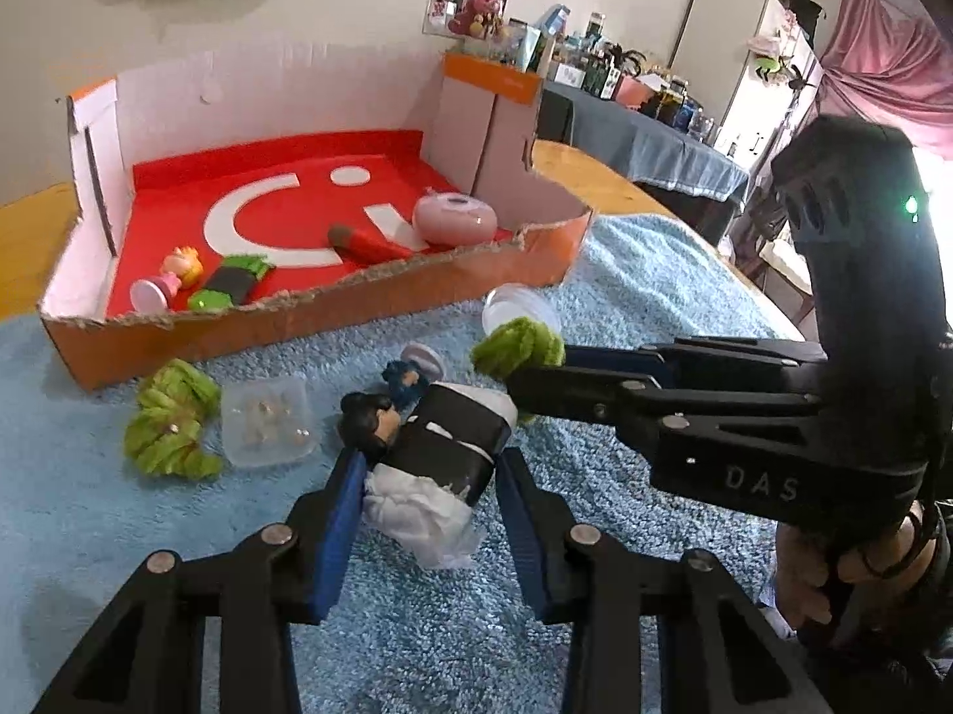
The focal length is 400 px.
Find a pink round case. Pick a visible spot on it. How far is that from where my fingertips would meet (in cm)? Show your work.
Where the fingertips would meet: at (429, 460), depth ≈ 13.1 cm
Pink round case: at (455, 219), depth ≈ 22.5 cm
Ahead = object depth - fingertip depth = 22.5 - 13.1 = 9.4 cm
Right of the fingertips ≈ 1.5 cm
Down from the fingertips ≈ -11.4 cm
Straight-line distance = √(ahead² + right² + down²) = √(9.4² + 1.5² + (-11.4)²) = 14.9 cm
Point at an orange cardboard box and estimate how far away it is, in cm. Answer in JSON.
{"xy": [313, 314], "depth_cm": 16.3}
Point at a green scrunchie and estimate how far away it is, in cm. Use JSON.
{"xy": [517, 351], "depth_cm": 15.0}
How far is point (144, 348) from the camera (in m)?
0.130
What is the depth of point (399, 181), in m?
0.307
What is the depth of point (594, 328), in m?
0.223
